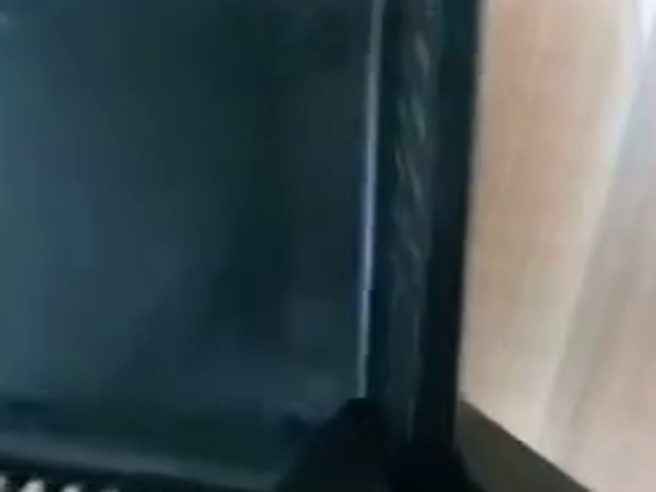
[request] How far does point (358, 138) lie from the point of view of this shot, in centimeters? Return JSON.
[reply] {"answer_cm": 13.6}
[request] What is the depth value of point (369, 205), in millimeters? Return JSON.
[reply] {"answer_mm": 138}
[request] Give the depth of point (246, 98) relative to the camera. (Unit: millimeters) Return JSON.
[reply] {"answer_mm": 139}
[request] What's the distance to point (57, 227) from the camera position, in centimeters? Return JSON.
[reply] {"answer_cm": 14.9}
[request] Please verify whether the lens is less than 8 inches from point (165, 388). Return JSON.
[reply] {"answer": true}
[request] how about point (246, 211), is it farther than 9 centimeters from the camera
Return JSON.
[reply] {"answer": true}
